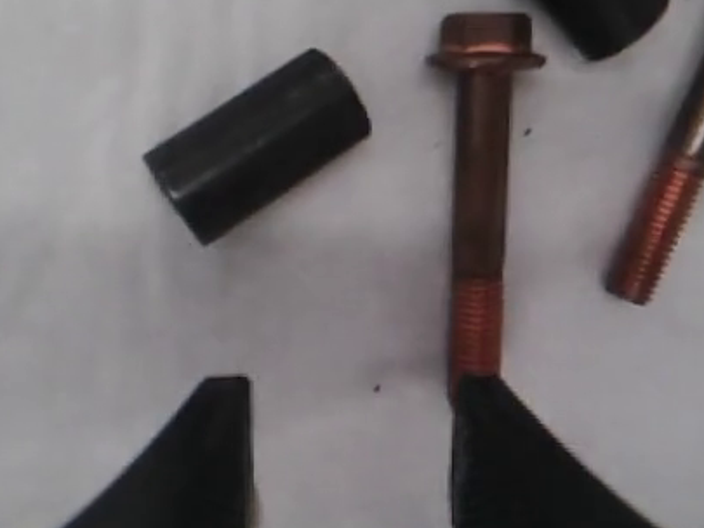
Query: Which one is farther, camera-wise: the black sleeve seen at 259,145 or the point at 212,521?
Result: The black sleeve seen at 259,145.
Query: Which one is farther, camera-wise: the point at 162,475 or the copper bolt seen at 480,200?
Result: The copper bolt seen at 480,200.
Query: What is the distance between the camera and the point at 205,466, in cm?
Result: 9.2 centimetres.
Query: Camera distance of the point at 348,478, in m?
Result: 0.163 metres.
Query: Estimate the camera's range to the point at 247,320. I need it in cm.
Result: 15.4 centimetres.
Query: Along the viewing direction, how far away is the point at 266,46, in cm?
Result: 14.7 centimetres.
